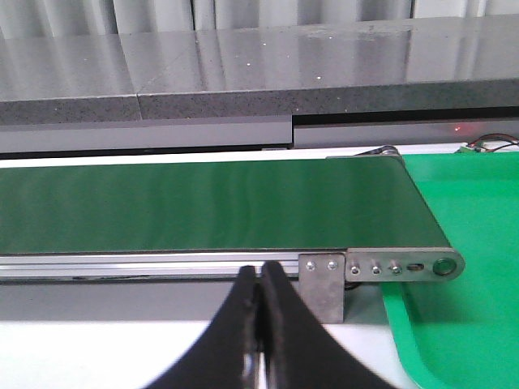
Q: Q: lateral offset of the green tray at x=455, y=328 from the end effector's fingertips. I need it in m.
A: 0.145 metres to the right.
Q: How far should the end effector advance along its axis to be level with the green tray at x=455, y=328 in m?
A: 0.149 metres.
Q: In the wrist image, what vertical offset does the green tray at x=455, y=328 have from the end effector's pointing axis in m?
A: 0.136 metres down.
